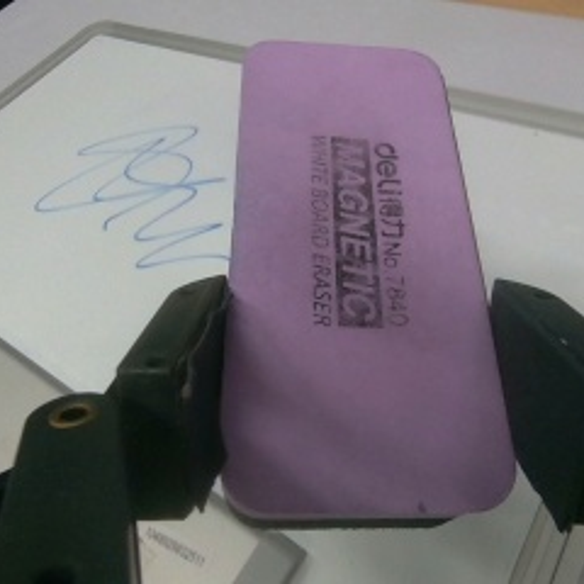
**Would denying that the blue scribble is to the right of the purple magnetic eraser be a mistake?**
no

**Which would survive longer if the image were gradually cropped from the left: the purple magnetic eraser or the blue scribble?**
the purple magnetic eraser

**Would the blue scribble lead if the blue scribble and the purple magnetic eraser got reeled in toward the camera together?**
no

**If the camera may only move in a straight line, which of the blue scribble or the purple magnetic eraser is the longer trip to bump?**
the blue scribble

